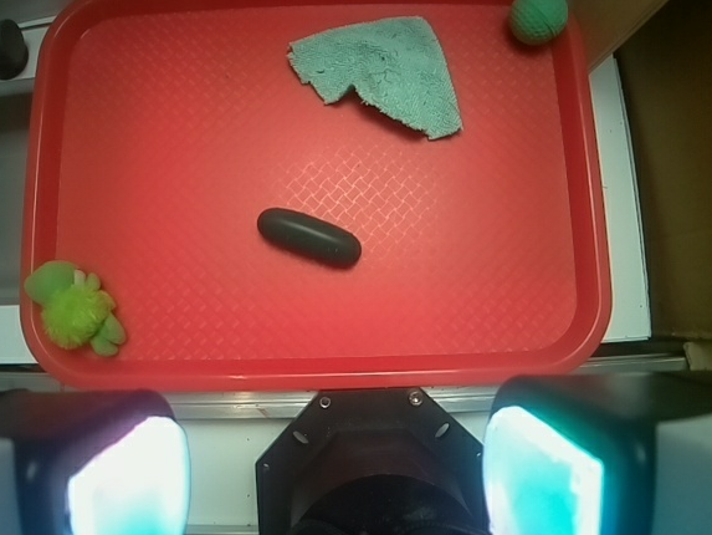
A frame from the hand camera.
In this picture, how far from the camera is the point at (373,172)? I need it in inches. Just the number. 11.7
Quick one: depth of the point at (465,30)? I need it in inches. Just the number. 12.2
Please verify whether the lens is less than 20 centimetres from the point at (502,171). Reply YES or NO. NO
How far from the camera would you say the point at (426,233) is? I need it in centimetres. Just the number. 29.6
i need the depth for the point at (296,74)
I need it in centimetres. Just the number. 29.8
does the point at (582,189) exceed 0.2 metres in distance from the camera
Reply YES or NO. YES
